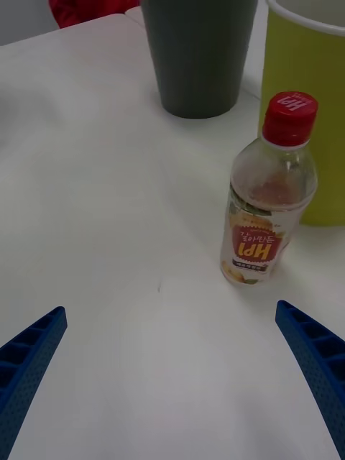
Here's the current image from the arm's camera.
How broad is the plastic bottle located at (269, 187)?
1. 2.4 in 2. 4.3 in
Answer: 1. 2.4 in
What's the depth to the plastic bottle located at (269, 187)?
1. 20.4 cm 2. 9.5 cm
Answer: 1. 20.4 cm
